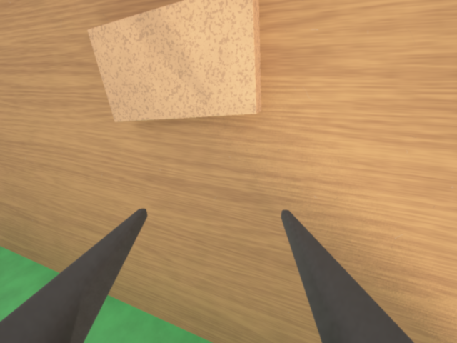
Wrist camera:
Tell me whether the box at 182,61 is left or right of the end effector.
left
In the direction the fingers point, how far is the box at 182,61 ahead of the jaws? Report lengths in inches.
4.3 in
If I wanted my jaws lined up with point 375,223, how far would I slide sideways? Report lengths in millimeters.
right by 184 mm
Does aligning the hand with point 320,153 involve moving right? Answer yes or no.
yes
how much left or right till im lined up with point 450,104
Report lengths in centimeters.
right by 20.4 cm
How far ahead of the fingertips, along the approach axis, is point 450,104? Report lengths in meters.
0.053 m
